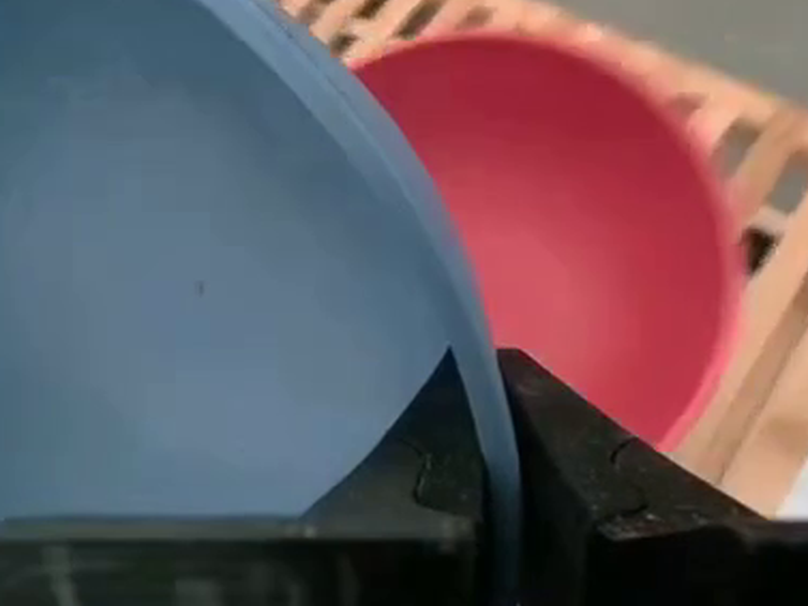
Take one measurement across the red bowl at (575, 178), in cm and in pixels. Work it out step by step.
Physical span ≈ 12.7 cm
Edges: (490, 36), (690, 422)
Span in pixels = √((690 − 490)² + (422 − 36)²) = 435 px
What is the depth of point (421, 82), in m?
0.226
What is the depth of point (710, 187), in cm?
19.0
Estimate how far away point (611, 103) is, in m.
0.208
